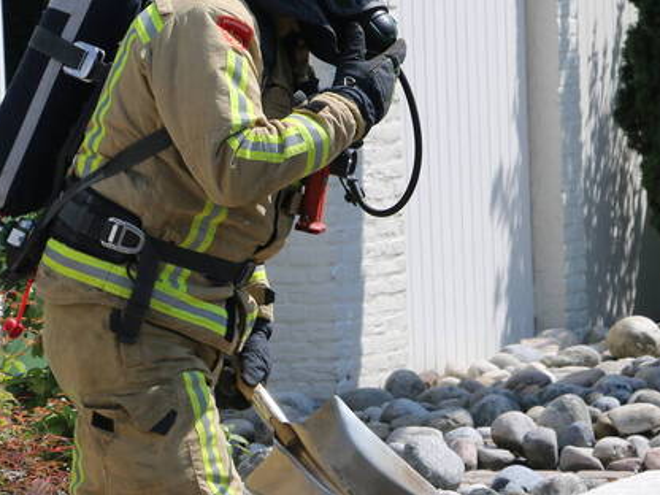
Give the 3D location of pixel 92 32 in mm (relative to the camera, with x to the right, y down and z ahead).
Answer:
(-516, -468, 9272)

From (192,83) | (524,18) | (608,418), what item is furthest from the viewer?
(524,18)

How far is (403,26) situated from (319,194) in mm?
10323

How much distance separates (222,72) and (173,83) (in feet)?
0.35

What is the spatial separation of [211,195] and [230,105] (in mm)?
187

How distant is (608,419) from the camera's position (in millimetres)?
17727

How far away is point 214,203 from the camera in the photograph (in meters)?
8.69

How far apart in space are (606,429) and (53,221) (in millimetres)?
9010

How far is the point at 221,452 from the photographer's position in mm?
8761

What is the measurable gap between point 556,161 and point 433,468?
6.30 metres

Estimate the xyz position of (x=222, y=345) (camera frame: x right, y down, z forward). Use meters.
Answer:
(-0.22, 0.20, 8.90)

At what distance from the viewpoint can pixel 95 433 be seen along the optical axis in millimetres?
8816

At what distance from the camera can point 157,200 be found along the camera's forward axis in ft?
28.6

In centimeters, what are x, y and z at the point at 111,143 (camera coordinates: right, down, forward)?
(-45, -22, 883)

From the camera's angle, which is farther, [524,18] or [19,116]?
[524,18]

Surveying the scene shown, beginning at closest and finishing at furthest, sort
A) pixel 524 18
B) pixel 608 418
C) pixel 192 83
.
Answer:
1. pixel 192 83
2. pixel 608 418
3. pixel 524 18

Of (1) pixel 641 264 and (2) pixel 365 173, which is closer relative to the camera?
(2) pixel 365 173

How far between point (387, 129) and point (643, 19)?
1.38 meters

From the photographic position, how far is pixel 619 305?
22.9 m

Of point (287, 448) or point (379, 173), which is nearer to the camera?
point (287, 448)

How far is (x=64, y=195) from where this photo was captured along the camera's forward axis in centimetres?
890

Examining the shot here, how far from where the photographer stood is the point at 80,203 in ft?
28.9

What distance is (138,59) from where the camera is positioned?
8724mm
